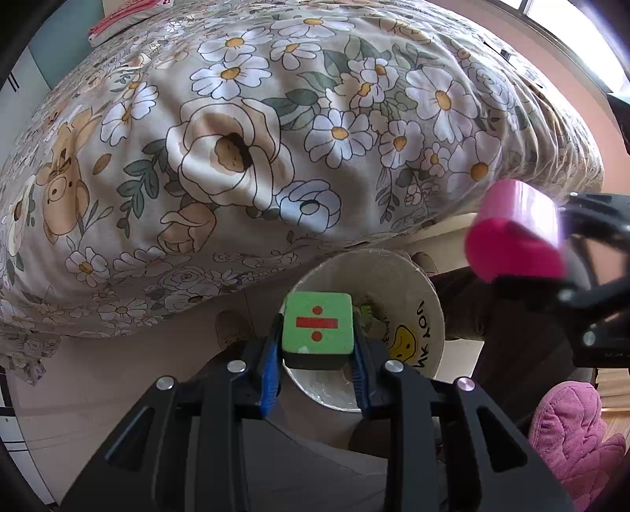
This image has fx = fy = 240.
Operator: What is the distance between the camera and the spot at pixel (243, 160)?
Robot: 14.8 cm.
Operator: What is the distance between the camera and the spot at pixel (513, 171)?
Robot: 19.7 cm.
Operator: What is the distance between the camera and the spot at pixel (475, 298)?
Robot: 34.2 cm.
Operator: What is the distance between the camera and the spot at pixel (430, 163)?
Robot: 17.6 cm.
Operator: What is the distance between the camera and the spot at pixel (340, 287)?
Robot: 45.8 cm.
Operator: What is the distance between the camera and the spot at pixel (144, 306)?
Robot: 25.7 cm.
